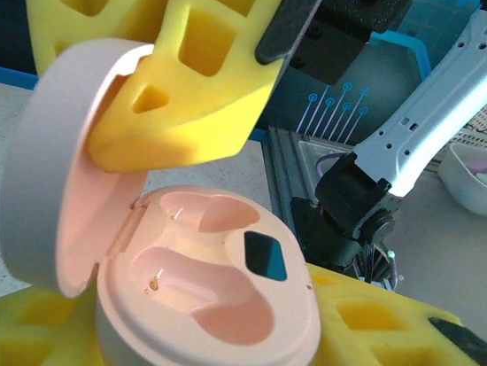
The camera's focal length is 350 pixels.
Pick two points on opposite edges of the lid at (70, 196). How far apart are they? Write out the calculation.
True size ≈ 3.5 cm
Edge pixels: (52, 286), (102, 40)
Apparent size = √((102 − 52)² + (286 − 40)²) = 251 px
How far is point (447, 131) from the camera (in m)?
0.34
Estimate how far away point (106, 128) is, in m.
0.06
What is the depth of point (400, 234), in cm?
55.4
